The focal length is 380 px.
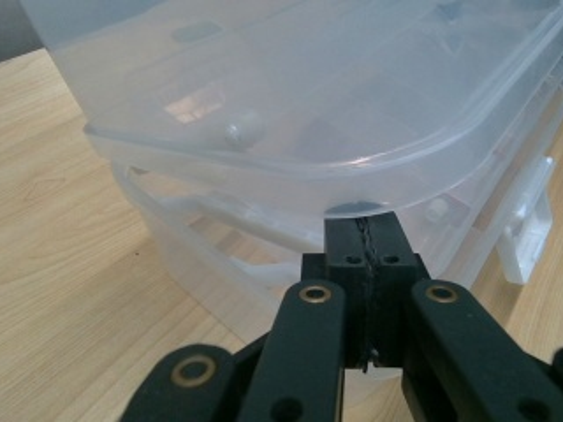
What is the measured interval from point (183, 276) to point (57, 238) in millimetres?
107

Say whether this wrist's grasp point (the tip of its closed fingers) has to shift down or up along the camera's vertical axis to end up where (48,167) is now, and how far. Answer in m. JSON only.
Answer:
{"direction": "up", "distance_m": 0.043}

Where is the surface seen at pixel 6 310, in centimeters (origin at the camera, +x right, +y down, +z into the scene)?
(-17.3, 6.3, 25.7)

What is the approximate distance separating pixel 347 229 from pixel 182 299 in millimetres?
196

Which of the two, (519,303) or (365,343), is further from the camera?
(519,303)

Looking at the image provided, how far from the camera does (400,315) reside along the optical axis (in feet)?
0.26

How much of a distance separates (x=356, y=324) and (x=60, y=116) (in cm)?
38.1

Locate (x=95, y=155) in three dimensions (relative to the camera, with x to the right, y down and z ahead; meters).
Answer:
(-0.158, -0.048, 0.343)

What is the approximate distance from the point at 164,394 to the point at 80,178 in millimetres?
314

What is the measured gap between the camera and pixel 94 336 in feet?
0.81

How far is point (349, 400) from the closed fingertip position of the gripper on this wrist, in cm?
15.4

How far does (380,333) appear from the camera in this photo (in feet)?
0.27

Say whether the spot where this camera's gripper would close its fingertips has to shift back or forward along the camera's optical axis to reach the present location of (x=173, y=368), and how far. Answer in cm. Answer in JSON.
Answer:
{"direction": "back", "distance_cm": 5.3}

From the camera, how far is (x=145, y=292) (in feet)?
0.87

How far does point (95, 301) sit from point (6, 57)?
1499 mm

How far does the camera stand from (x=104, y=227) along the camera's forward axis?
0.977 feet

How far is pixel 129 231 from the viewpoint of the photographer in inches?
11.70

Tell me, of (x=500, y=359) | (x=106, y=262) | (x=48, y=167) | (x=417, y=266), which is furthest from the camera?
(x=48, y=167)

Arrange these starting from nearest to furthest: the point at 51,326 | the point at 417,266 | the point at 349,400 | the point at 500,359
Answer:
the point at 500,359 < the point at 417,266 < the point at 349,400 < the point at 51,326

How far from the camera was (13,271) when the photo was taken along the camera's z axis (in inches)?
10.76

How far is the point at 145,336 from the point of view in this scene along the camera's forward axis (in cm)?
24.8

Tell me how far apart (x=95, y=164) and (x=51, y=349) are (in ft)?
0.51

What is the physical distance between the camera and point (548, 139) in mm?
242

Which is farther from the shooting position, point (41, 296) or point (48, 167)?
point (48, 167)

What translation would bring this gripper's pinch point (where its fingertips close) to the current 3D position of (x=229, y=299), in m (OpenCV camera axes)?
(-0.051, 0.046, 0.121)

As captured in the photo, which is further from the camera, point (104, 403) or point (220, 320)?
point (220, 320)

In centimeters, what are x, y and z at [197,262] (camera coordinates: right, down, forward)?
(-4.8, 3.1, 23.0)
